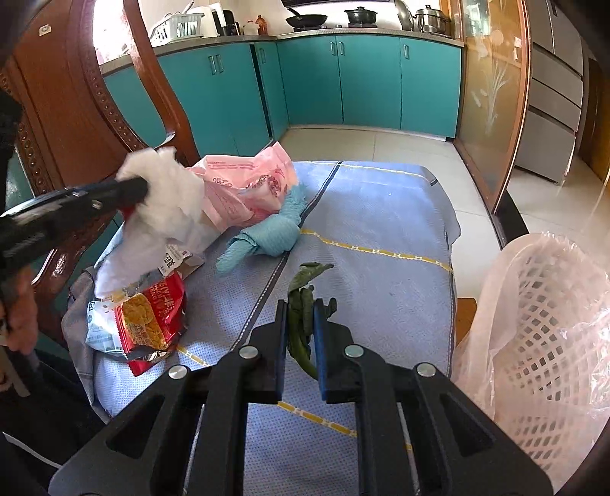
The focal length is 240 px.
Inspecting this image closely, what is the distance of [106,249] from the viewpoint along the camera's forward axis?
0.269 metres

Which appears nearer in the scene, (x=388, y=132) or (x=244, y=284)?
(x=244, y=284)

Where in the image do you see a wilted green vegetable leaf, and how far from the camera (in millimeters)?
[300,293], 121 millimeters

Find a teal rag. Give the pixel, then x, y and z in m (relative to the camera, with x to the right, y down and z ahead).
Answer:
(266, 237), at (-0.032, -0.010, 0.214)

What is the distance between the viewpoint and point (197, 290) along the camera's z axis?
21.8cm

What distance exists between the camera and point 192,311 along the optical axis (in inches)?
7.90

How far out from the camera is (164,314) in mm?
177

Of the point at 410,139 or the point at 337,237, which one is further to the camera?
the point at 410,139

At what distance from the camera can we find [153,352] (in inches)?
6.24

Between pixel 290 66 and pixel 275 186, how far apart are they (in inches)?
63.43

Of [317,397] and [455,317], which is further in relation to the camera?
[455,317]

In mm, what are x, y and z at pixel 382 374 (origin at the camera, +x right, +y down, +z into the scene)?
(25, 40, 63)

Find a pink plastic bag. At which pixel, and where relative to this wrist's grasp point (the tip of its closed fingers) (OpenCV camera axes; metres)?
(248, 183), offset (-0.055, -0.101, 0.098)

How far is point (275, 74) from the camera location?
1.268 meters

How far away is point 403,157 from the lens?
48.15 inches

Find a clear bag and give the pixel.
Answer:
[549, 336]

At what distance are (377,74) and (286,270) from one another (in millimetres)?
1599

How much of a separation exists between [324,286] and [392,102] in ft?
5.329

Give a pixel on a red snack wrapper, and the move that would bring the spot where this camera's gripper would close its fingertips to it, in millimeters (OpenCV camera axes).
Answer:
(151, 320), offset (-135, 28, 40)

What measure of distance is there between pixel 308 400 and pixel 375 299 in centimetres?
9.5

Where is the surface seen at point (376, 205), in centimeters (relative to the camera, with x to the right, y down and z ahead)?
(8.8, -4.9, 26.3)

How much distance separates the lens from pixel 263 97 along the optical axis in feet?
4.017
